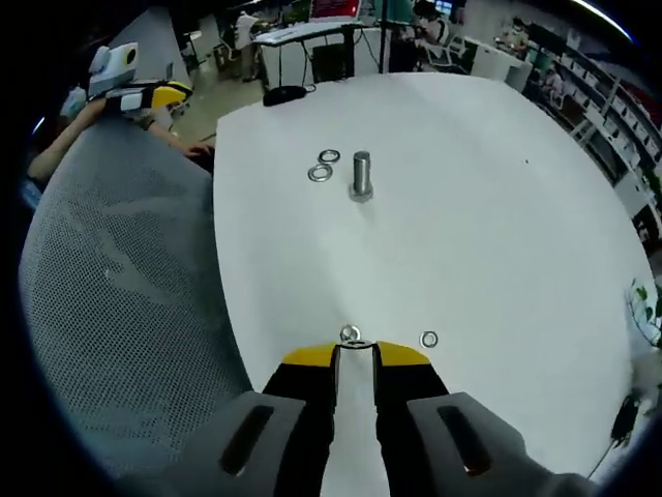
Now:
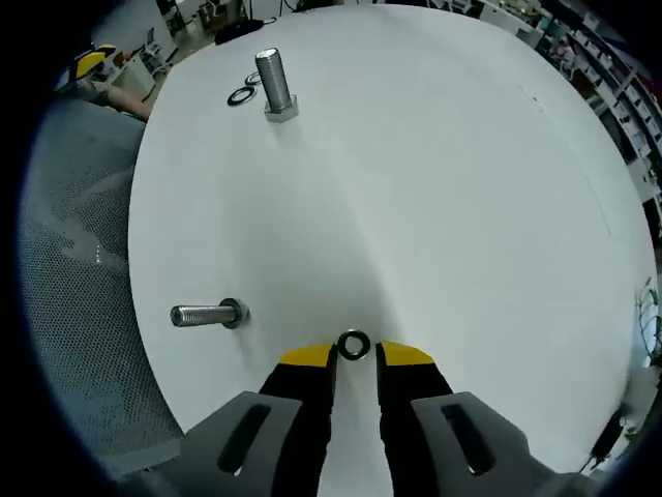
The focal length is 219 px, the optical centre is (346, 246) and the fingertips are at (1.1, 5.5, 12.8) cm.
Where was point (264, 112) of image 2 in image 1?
[348, 192]
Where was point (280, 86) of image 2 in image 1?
[365, 178]
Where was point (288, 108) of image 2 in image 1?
[368, 193]
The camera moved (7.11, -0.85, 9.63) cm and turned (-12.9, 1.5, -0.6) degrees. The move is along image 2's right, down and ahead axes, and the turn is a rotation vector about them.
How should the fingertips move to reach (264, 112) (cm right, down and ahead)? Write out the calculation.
In image 1: (348, 192)
Lens distortion: too large to triangulate
Depth by eye ≈ 16.2 cm
Right of the camera ≈ -7.5 cm
Down from the camera ≈ -12.3 cm
Offset = (right, down, depth) − fingertips = (-7.5, -12.3, 16.2) − (1.1, 5.5, 12.8) = (-8.6, -17.8, 3.4) cm
Between the fingers? no
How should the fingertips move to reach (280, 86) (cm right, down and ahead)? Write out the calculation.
In image 1: (365, 178)
Lens distortion: too large to triangulate
Depth by eye ≈ 13.5 cm
Right of the camera ≈ -5.3 cm
Down from the camera ≈ -12.9 cm
Offset = (right, down, depth) − fingertips = (-5.3, -12.9, 13.5) − (1.1, 5.5, 12.8) = (-6.4, -18.4, 0.7) cm
Between the fingers? no
